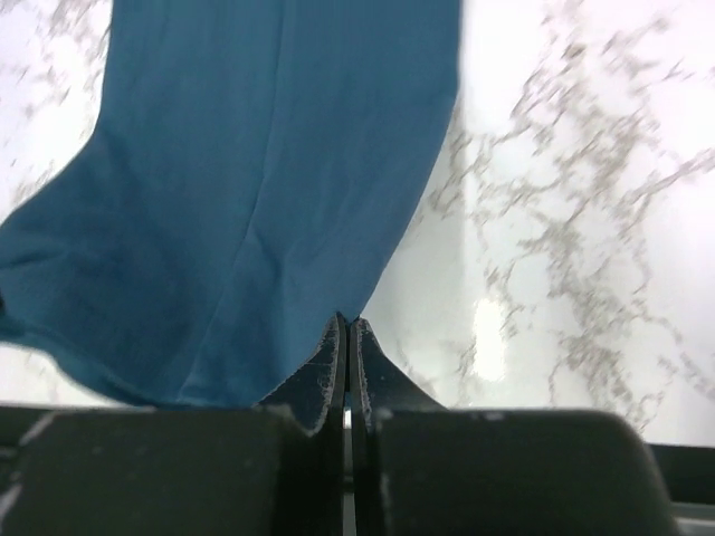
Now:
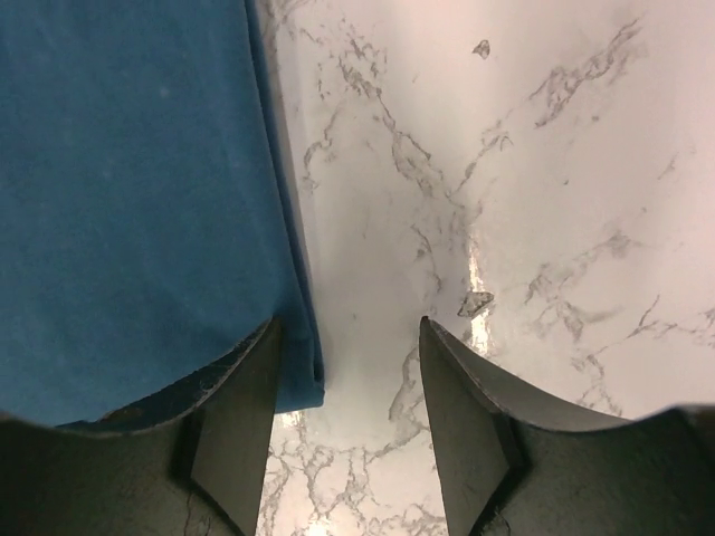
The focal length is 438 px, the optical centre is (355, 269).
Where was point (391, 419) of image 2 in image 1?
[513, 117]
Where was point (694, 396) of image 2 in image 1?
[704, 119]
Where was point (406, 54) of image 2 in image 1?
out of view
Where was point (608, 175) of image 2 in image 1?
out of view
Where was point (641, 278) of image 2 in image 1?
[674, 44]
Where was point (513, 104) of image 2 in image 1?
out of view
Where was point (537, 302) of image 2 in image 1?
[610, 53]
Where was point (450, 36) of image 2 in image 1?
out of view
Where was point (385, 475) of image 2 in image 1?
[503, 154]
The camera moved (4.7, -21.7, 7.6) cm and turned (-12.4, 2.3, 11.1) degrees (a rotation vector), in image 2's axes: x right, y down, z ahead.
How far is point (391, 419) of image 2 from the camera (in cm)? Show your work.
Same point in image 1: (513, 117)
Lens distortion: small
Without the rotation = (513, 117) rotated by (12.4, -2.3, -11.1) degrees = (465, -27)
Disparity in y = -27 - 419 = -446 px
Pixels from centre = -27 - 269 = -296 px
Depth = (focal length * move down - pixels from centre * move ahead) / disparity = (438 * (-21.7) - (-296) * 7.6) / (-446) = (-9504.6 - (-2249.6)) / (-446) = -7255 / (-446) = 16.3 cm
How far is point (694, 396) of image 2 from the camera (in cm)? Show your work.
Same point in image 1: (704, 119)
Lens distortion: small
Without the rotation = (704, 119) rotated by (12.4, -2.3, -11.1) degrees = (669, -62)
Disparity in y = -62 - 396 = -458 px
Pixels from centre = -62 - 269 = -331 px
Depth = (focal length * move down - pixels from centre * move ahead) / disparity = (438 * (-21.7) - (-331) * 7.6) / (-458) = (-9504.6 - (-2515.6)) / (-458) = -6989 / (-458) = 15.3 cm
